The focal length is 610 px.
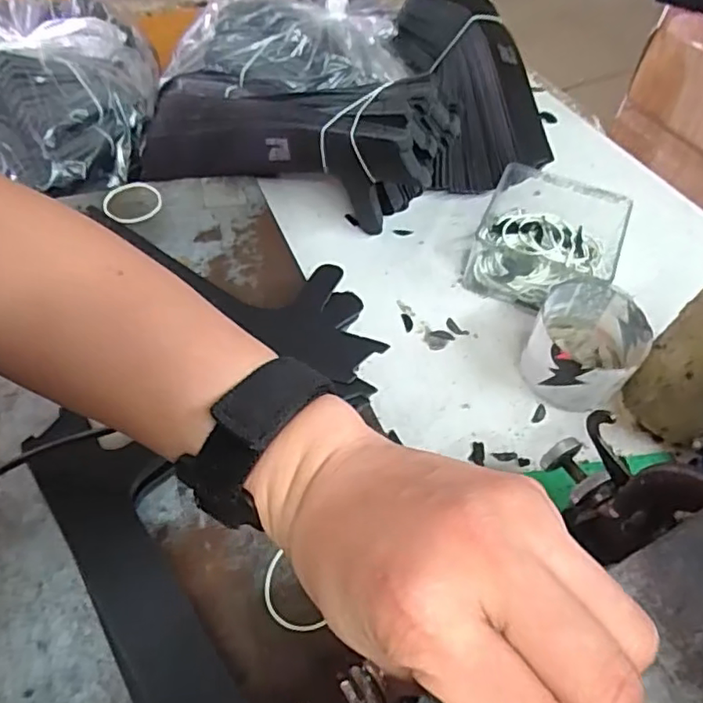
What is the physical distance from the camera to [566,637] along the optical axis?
143mm

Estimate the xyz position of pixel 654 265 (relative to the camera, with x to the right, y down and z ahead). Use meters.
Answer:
(0.239, -0.070, 0.493)

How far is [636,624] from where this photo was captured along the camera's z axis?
0.155m

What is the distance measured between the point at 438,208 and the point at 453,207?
13 millimetres

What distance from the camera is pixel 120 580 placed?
0.312 metres

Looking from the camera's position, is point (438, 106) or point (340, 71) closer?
point (438, 106)

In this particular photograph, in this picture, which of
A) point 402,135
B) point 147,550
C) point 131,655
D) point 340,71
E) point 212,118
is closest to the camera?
point 131,655

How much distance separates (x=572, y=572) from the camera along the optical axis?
0.510ft

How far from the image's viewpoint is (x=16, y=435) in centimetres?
36.6

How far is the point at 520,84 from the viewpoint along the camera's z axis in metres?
0.546

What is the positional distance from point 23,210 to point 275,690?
0.245m

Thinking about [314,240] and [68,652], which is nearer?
[68,652]

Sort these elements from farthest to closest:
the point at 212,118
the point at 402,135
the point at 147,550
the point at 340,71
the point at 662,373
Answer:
the point at 340,71, the point at 212,118, the point at 402,135, the point at 662,373, the point at 147,550

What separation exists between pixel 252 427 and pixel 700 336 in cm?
27.4

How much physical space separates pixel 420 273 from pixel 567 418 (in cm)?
15.1

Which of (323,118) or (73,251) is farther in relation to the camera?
(323,118)

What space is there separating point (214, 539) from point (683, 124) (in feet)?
5.132

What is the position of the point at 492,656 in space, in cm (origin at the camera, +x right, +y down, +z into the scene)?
(3.2, 6.9, 14.2)

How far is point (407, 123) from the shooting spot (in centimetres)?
42.2

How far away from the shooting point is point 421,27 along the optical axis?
0.565 metres

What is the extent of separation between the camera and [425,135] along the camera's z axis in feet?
1.423

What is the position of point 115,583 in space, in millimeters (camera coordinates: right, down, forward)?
(-122, 119, 311)

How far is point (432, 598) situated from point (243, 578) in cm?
21.2
